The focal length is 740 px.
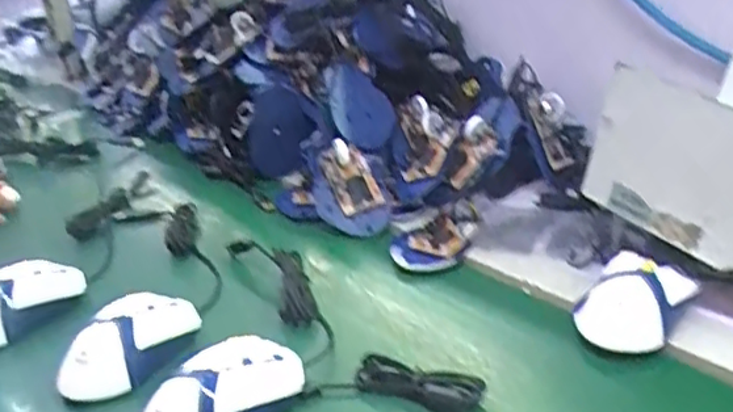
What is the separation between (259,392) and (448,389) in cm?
13.5

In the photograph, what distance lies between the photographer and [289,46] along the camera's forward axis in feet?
3.336

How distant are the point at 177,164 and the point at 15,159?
1.260 ft

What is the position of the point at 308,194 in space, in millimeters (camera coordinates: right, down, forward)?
(-68, -13, 859)

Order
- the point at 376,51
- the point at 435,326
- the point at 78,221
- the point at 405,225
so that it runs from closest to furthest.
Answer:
the point at 435,326 → the point at 405,225 → the point at 78,221 → the point at 376,51

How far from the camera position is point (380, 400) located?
1.797 feet

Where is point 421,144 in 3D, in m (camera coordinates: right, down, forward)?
(0.066, -0.074, 0.893)

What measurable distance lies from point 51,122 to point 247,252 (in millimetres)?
910

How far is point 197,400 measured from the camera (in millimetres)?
511

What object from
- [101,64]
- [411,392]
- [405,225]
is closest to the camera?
[411,392]

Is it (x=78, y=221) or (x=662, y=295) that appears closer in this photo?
(x=662, y=295)

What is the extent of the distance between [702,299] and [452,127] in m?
0.353

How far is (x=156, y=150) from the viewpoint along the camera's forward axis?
1.257 meters

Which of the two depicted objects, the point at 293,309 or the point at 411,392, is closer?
the point at 411,392

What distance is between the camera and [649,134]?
0.601 m

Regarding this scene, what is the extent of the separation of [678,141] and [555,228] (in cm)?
21.3

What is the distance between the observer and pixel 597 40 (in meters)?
1.051

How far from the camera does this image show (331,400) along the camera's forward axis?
1.800ft

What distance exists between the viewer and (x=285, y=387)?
1.741 ft

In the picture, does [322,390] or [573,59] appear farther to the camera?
[573,59]

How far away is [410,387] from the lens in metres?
0.541

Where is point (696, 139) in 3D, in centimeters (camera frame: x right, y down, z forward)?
(25.4, -5.1, 56.8)

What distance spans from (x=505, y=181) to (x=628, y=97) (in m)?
0.259
